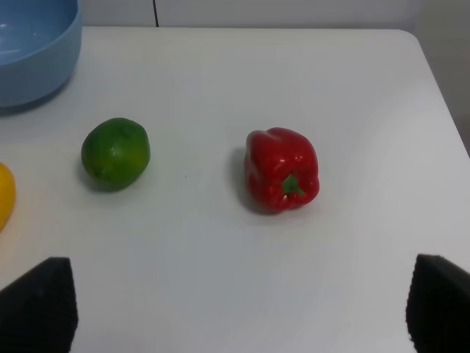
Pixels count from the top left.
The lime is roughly 75 mm across.
